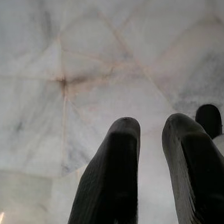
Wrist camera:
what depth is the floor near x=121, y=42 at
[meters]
0.684
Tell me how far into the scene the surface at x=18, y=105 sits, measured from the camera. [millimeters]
809
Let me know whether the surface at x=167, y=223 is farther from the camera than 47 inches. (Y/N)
N.
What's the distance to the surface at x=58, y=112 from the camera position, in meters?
0.758
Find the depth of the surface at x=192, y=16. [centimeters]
62.0
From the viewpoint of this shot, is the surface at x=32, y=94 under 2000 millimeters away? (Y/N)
Y.
